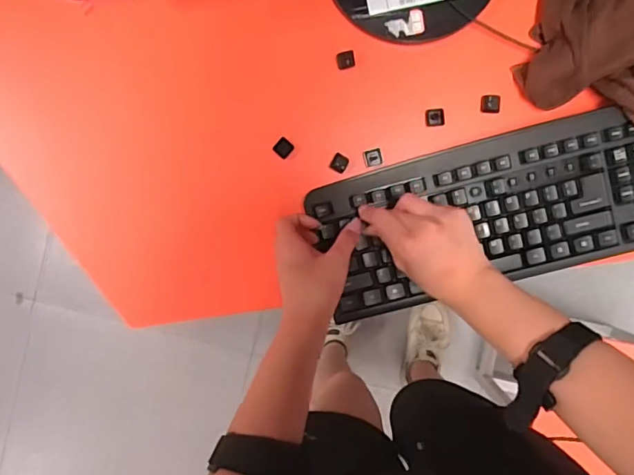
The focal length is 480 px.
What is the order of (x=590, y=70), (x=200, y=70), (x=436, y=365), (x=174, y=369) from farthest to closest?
(x=174, y=369) → (x=436, y=365) → (x=200, y=70) → (x=590, y=70)

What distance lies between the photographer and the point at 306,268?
1.360 feet

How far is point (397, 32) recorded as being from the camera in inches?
19.40

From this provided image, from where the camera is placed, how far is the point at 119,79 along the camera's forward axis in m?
0.528

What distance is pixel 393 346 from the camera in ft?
4.437

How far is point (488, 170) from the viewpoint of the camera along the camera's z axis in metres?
0.472

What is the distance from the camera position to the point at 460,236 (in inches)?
16.11

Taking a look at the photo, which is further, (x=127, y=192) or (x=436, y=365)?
(x=436, y=365)

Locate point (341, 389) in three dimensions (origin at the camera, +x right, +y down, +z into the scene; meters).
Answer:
(0.038, 0.234, 0.747)

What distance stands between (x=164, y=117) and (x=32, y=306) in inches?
43.22

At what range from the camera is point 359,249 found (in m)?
0.482

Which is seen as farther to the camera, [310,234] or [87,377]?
[87,377]

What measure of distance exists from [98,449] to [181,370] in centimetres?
36.2

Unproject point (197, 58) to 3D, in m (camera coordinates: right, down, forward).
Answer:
(-0.132, -0.198, 0.536)

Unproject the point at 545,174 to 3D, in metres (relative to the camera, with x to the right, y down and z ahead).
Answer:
(0.229, -0.063, 0.486)

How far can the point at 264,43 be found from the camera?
0.529 m

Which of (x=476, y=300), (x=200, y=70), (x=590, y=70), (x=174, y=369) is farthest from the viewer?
(x=174, y=369)

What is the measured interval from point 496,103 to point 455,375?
0.859 m

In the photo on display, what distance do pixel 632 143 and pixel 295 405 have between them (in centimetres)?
40.4

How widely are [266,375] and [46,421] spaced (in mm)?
1333

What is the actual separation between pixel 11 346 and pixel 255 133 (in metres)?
1.233

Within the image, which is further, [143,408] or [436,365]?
[143,408]

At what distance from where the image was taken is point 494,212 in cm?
47.0
